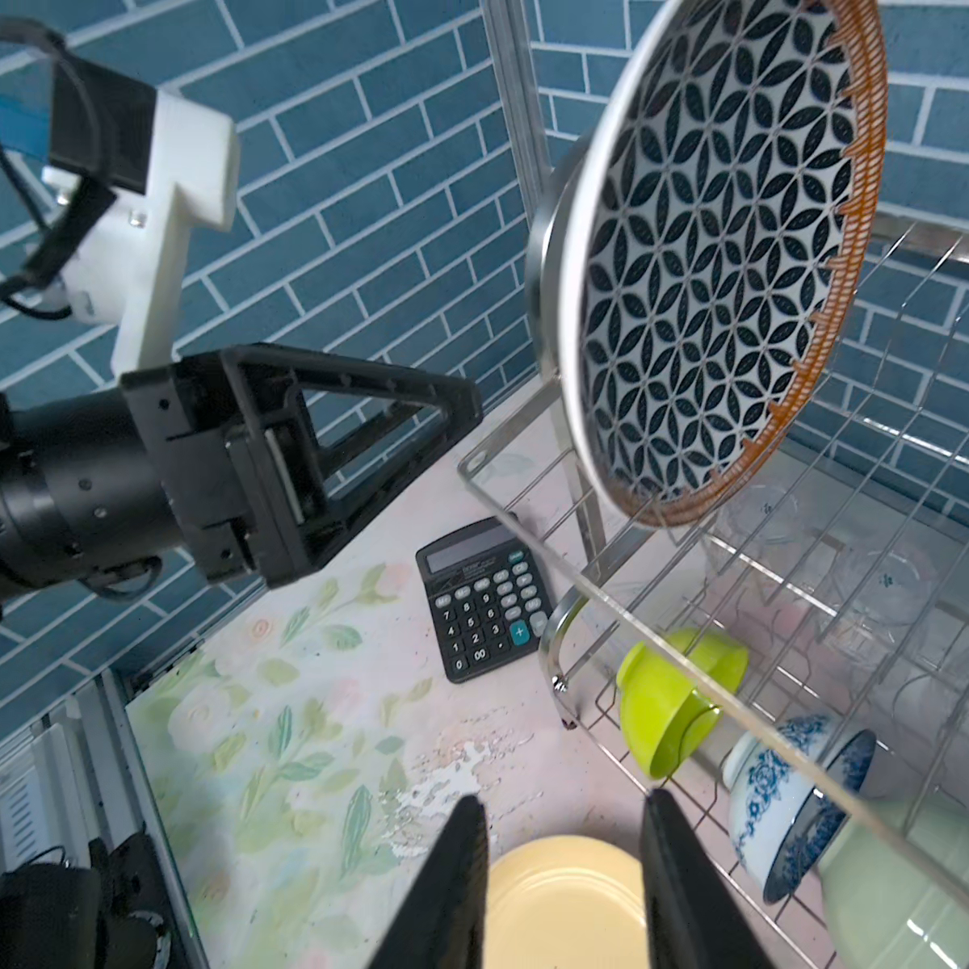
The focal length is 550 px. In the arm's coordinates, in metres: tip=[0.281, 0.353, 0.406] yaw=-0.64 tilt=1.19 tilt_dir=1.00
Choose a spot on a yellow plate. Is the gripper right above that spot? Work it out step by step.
Yellow plate: at (567, 886)
Spot straight below the gripper: (647, 964)
Error right in the image ≈ -0.054 m
Error up in the image ≈ 0.044 m
Image right, in the arm's axes = (cos(yaw), sin(yaw)) = (cos(-0.64), sin(-0.64)) = (0.802, -0.597)
Image up, in the arm's axes = (-sin(yaw), cos(yaw)) = (0.597, 0.802)
Move = error right · image right + error up · image up = -0.054 · (0.802, -0.597) + 0.044 · (0.597, 0.802) = (-0.017, 0.068) m
Target = tip + move = (0.281, 0.353) + (-0.017, 0.068) = (0.264, 0.421) m
Length of the move = √((-0.017)² + 0.068²) = 0.070 m
Lined up (within 0.02 m)? 0.070 ≥ 0.02, so no
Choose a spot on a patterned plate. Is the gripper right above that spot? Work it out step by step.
Patterned plate: at (717, 230)
Spot straight below the gripper: (647, 964)
Error right in the image ≈ 0.073 m
Error up in the image ≈ 0.223 m
Image right, in the arm's axes = (cos(yaw), sin(yaw)) = (cos(-0.64), sin(-0.64)) = (0.802, -0.597)
Image up, in the arm's axes = (-sin(yaw), cos(yaw)) = (0.597, 0.802)
Move = error right · image right + error up · image up = 0.073 · (0.802, -0.597) + 0.223 · (0.597, 0.802) = (0.192, 0.135) m
Target = tip + move = (0.281, 0.353) + (0.192, 0.135) = (0.473, 0.488) m
Length of the move = √(0.192² + 0.135²) = 0.235 m
Lined up (within 0.02 m)? 0.235 ≥ 0.02, so no
